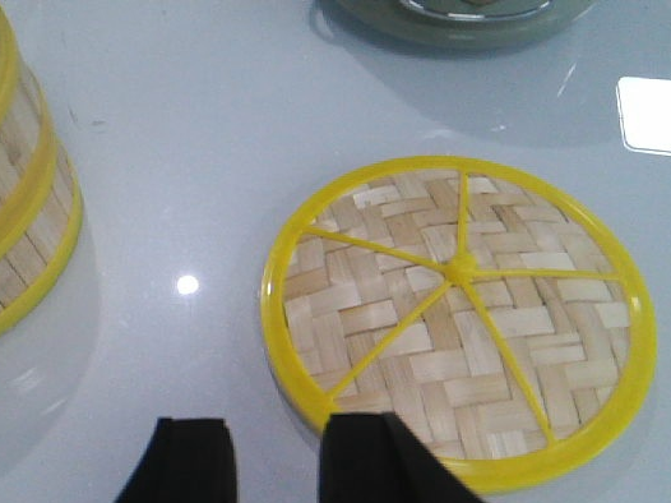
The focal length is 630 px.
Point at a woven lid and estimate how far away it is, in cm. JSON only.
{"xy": [445, 292], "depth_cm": 34.3}
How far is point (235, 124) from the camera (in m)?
0.465
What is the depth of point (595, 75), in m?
0.480
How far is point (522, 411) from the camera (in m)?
0.320
